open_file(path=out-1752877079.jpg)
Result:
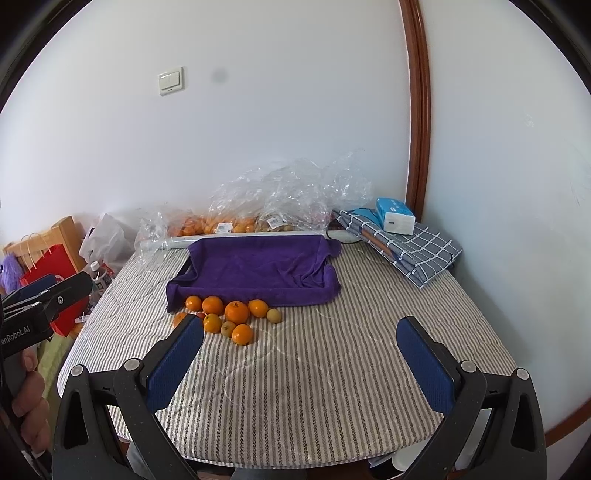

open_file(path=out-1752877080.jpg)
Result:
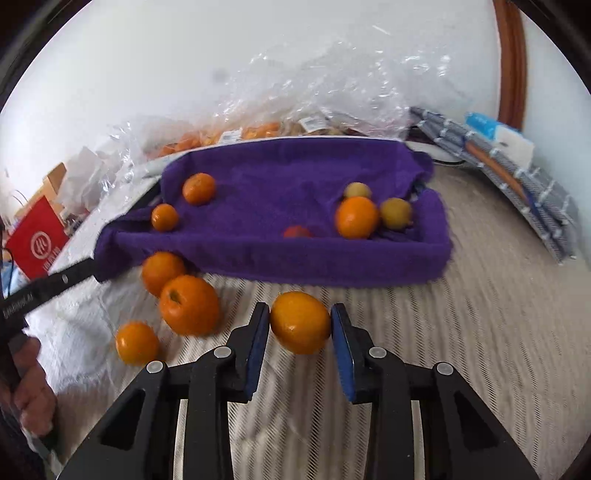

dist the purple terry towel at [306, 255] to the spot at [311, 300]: 4.3cm
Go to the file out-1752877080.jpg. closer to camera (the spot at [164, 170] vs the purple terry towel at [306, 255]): the purple terry towel at [306, 255]
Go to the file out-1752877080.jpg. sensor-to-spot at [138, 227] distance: 22.4cm
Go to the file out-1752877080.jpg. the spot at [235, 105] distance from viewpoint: 38.4cm
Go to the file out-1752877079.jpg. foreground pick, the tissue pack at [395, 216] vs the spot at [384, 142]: the tissue pack at [395, 216]
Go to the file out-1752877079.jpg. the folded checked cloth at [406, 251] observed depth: 46.6cm
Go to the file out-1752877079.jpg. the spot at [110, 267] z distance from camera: 60.5cm
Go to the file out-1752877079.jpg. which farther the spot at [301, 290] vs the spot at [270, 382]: the spot at [301, 290]
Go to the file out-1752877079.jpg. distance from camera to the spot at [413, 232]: 59.1cm
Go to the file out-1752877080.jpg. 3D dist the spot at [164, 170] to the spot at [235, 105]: 21.6cm
